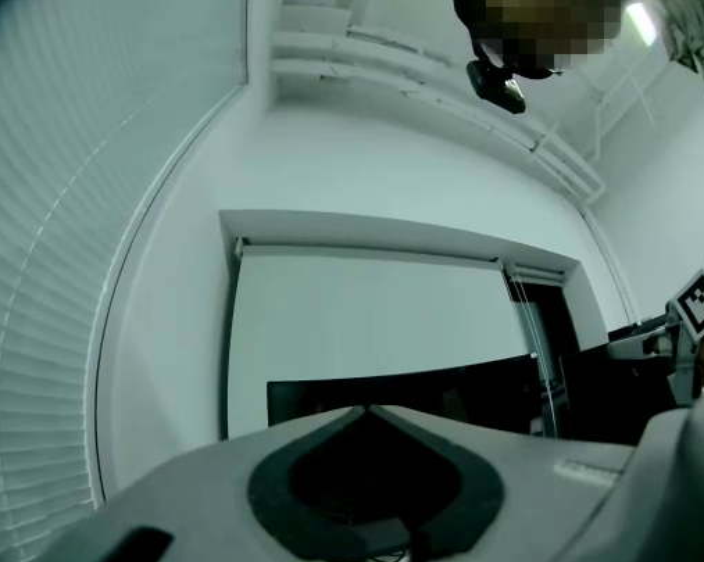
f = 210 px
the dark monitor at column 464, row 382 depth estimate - 345 mm.
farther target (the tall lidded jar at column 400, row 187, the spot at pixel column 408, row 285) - No tall lidded jar visible.
